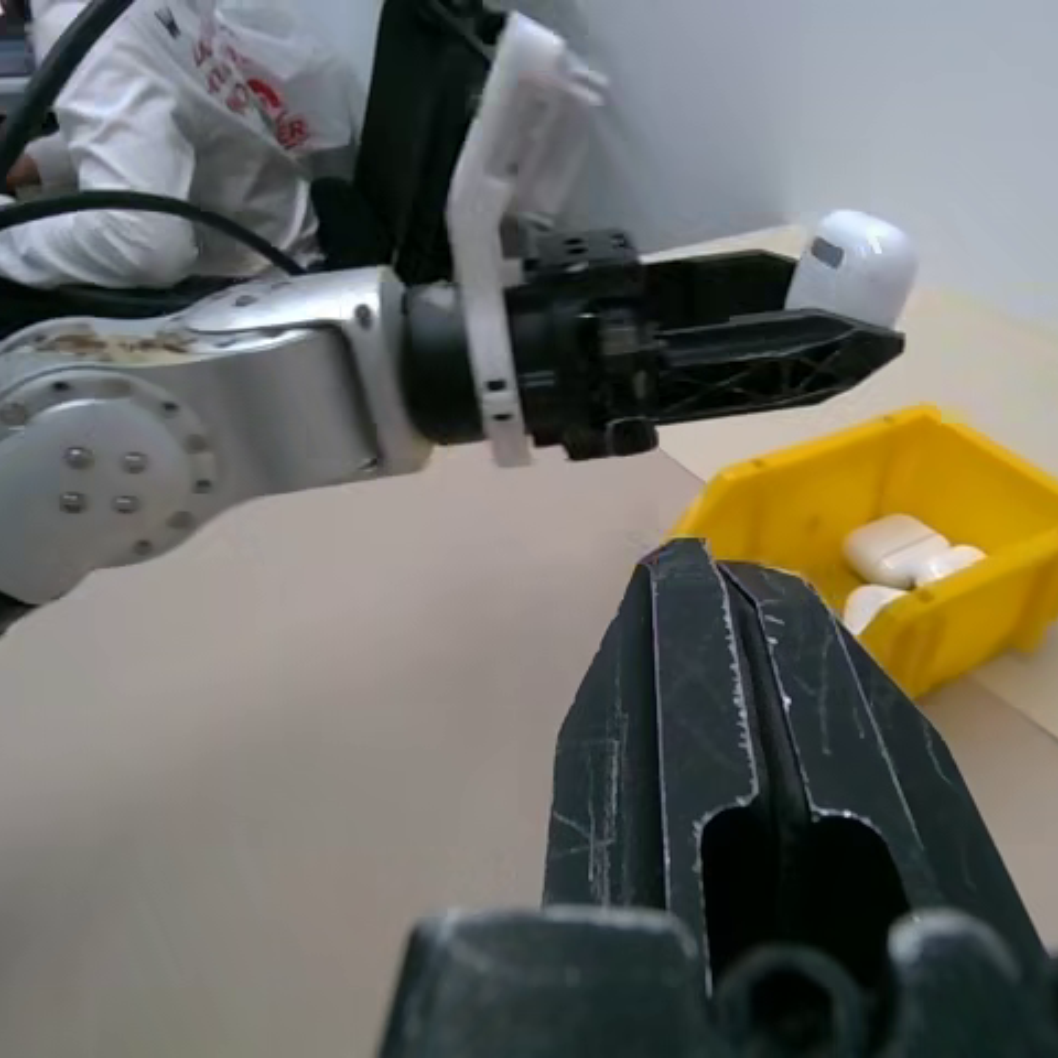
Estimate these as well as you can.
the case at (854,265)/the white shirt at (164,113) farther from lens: white shirt
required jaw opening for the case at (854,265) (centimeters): 3.3
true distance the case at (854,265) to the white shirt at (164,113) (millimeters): 1107
